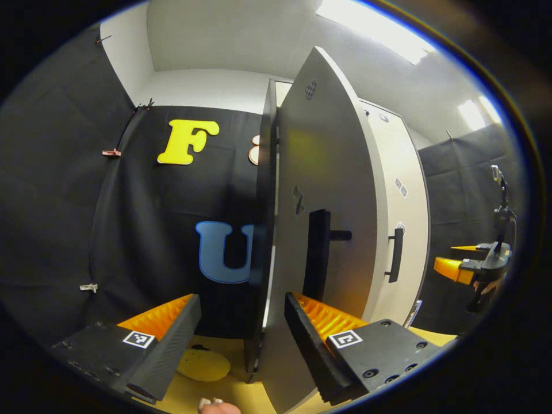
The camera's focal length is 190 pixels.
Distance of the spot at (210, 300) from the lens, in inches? about 29.0 in
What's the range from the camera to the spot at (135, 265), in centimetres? about 60.3 cm
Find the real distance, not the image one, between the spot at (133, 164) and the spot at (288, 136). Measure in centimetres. about 78.4 cm
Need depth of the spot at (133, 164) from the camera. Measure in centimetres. about 67.6 cm
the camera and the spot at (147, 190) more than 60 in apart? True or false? false
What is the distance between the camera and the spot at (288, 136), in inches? about 14.4 in
